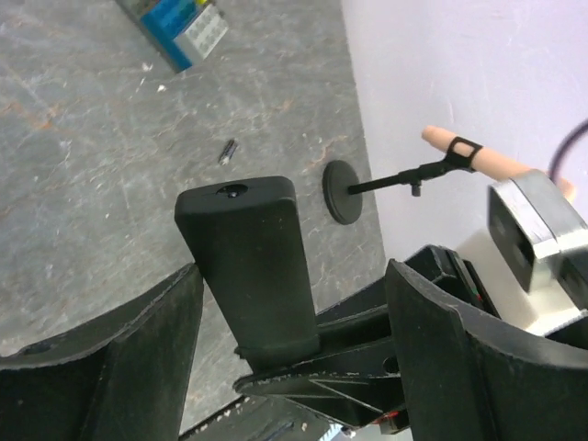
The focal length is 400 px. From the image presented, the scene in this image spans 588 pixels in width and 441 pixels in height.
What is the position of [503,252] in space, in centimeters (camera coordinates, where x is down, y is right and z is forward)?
(1.5, 10.1, 18.8)

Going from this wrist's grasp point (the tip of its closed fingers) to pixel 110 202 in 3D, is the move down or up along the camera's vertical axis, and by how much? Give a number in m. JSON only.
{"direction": "up", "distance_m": 0.036}

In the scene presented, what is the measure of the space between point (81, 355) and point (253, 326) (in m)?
0.105

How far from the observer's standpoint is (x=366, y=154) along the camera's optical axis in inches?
32.38

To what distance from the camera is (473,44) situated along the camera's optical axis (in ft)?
2.488

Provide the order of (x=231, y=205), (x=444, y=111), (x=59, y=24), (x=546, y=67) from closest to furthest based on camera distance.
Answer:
(x=231, y=205) < (x=59, y=24) < (x=546, y=67) < (x=444, y=111)

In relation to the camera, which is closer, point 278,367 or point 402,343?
point 402,343

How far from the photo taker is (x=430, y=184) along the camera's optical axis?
2.717 feet

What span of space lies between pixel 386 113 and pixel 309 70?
0.858 feet

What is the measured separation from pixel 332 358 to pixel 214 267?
0.092 meters

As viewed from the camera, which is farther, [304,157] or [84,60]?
[304,157]

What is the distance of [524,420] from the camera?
60 millimetres

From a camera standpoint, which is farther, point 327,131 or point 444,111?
point 444,111

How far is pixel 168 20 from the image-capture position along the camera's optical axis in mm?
407

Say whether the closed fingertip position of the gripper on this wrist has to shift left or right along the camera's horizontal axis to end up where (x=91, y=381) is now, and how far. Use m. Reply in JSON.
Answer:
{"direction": "left", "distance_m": 0.035}

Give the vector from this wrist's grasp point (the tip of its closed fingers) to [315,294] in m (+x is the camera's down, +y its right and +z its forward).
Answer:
(0.093, 0.033, 0.454)

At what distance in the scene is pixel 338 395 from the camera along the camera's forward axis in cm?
21.3

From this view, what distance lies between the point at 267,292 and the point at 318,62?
0.647 meters

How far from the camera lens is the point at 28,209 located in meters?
0.306

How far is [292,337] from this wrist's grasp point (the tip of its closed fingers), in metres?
0.046

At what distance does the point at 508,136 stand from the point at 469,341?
0.776 metres

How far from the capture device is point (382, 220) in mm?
870

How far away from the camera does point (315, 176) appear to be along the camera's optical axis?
0.651m

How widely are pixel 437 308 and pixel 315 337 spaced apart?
101mm

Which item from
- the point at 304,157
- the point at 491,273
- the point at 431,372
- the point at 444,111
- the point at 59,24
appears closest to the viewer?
the point at 431,372

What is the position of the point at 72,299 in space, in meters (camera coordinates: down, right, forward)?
(0.064, -0.180, 0.323)

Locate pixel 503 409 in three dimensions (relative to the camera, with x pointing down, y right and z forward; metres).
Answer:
(0.032, 0.035, 0.065)
